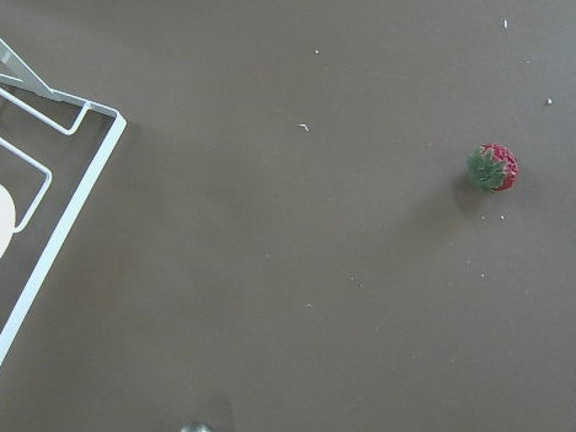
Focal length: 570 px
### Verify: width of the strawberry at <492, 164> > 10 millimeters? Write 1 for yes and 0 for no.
1

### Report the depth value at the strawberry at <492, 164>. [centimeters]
36.4 centimeters

